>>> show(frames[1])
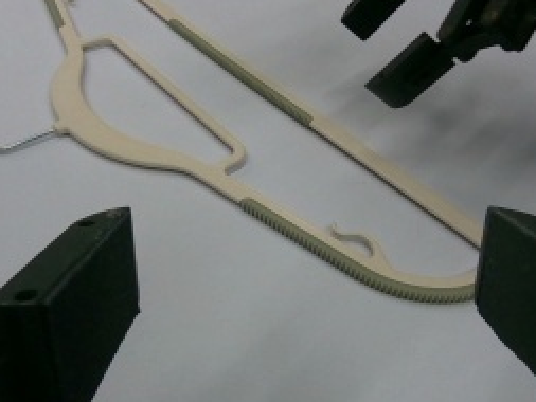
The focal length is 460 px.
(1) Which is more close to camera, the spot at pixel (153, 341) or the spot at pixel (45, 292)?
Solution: The spot at pixel (45, 292)
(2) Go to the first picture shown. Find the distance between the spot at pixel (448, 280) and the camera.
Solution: Around 21.2 cm
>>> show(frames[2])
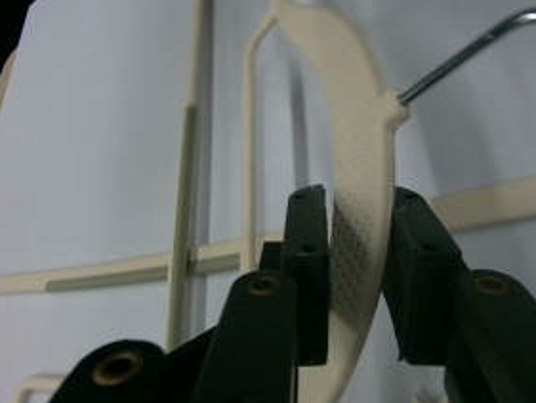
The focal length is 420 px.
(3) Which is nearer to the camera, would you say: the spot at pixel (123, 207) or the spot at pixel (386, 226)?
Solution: The spot at pixel (386, 226)
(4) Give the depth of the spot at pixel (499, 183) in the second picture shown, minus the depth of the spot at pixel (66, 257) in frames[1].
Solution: 4.2 cm
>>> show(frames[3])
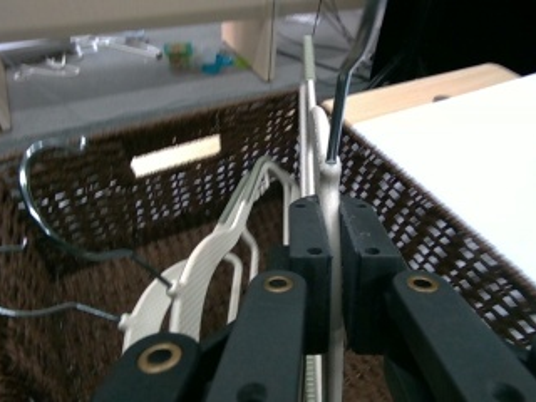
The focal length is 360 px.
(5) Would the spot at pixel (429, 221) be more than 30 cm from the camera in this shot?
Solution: No
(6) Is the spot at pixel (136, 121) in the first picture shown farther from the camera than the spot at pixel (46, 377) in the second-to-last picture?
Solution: Yes
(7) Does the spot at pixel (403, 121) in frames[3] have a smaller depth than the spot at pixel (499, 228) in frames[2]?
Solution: No
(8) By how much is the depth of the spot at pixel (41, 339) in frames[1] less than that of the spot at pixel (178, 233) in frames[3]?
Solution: 29.1 cm
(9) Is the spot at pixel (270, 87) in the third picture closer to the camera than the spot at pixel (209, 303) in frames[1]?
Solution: No
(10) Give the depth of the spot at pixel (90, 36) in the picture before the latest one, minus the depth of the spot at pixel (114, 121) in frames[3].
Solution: -123.5 cm
